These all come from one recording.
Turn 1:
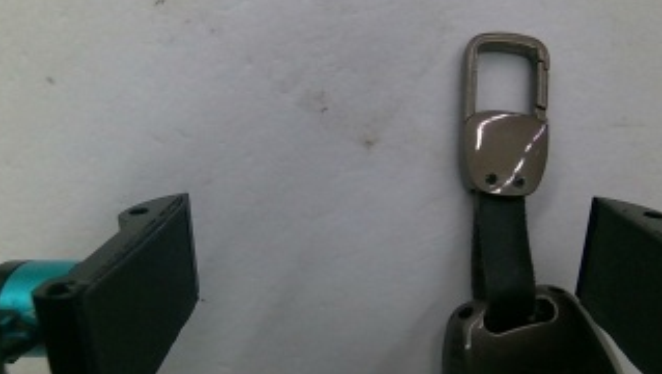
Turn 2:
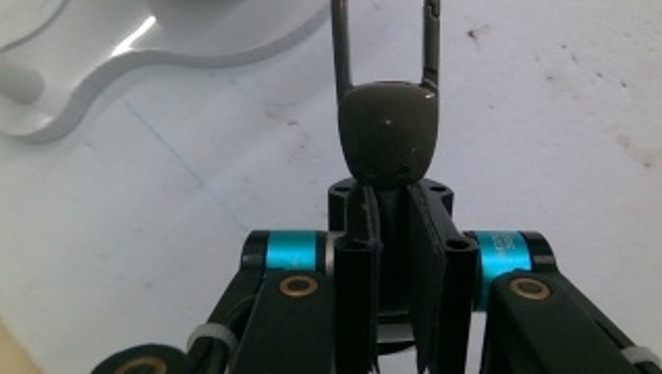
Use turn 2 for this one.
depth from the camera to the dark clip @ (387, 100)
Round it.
4 in
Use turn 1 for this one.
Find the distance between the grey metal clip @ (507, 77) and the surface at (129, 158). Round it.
4 in
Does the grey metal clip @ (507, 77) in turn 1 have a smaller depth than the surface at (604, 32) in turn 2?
yes
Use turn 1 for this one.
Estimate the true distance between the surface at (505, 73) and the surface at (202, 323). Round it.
4 in
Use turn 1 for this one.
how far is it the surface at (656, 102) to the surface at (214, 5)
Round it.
5 in
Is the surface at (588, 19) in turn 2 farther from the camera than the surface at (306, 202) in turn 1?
yes
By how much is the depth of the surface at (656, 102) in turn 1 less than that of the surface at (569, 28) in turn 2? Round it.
5 in
